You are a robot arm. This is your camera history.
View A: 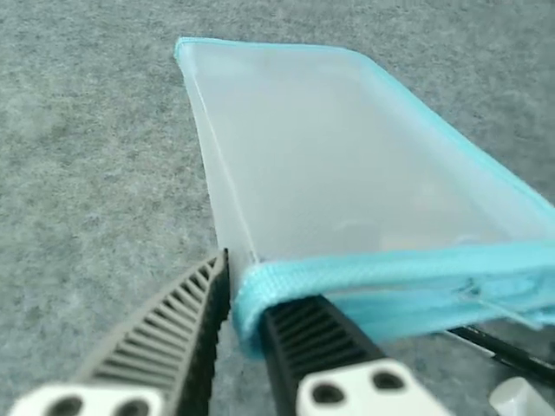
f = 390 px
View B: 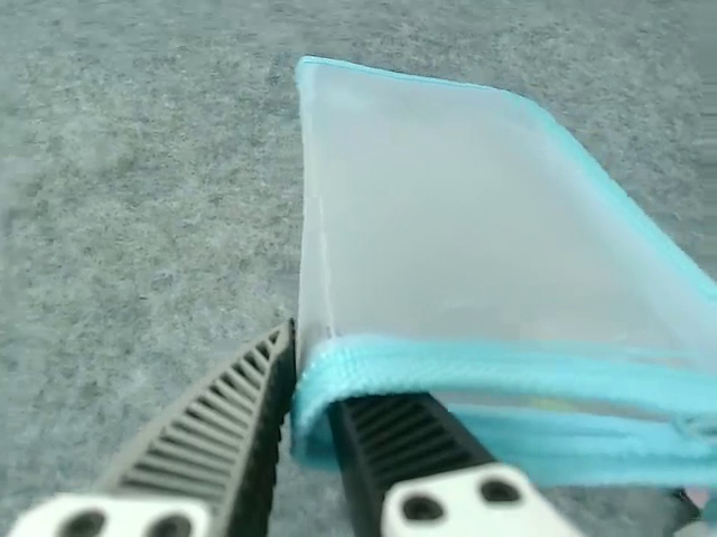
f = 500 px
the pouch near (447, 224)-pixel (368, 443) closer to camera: Pixel (368, 443).
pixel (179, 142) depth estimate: 24.0 cm.
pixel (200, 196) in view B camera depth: 22.8 cm.
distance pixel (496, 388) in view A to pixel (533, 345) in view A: 3.4 cm.
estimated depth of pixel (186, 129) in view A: 23.9 cm.
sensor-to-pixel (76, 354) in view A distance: 18.2 cm.
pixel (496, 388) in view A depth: 18.2 cm.
